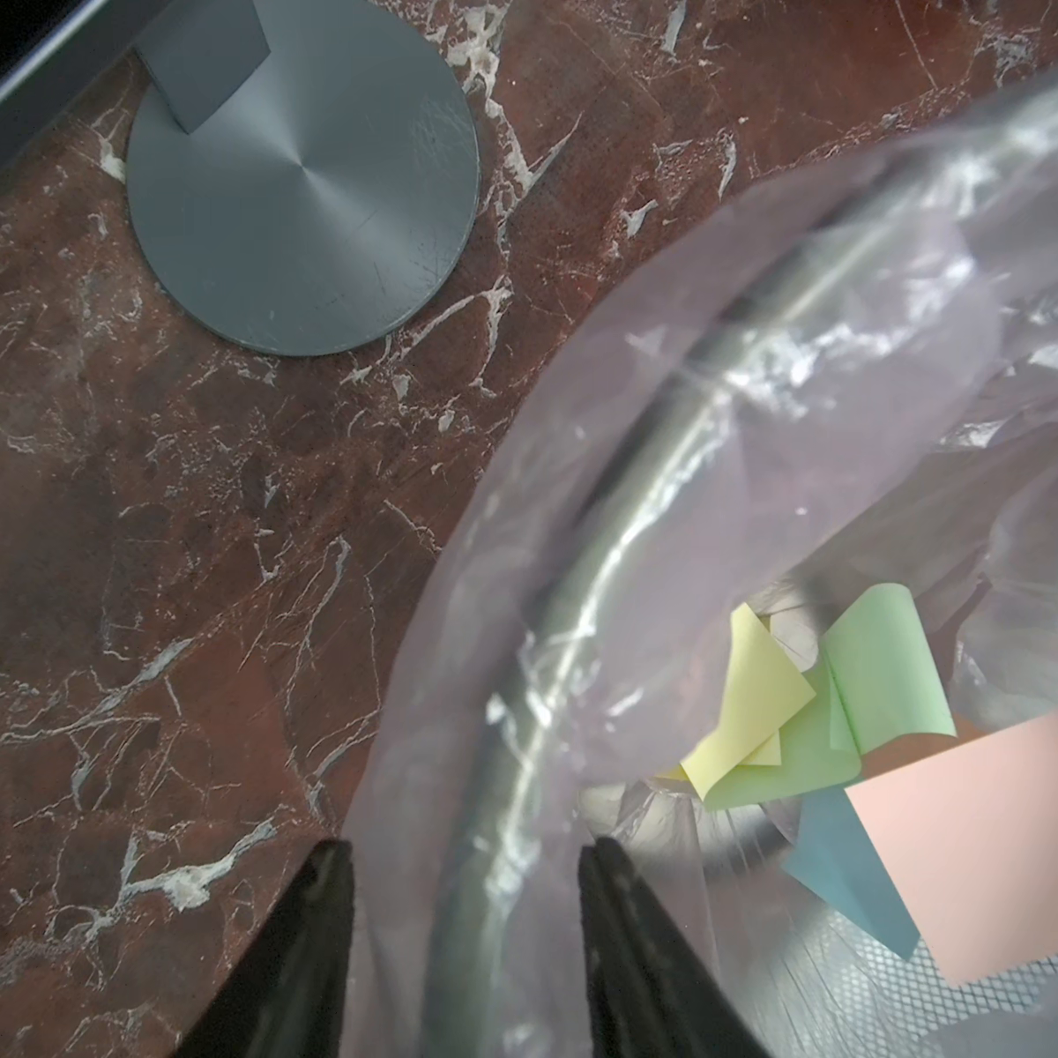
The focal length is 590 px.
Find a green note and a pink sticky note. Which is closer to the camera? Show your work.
Green note: at (874, 644), depth: about 21.8 cm
Pink sticky note: at (1039, 857), depth: about 17.0 cm
Comparison: 17.0 < 21.8
Answer: pink sticky note
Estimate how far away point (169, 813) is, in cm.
32.2
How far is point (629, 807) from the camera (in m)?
0.263
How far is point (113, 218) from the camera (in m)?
0.344
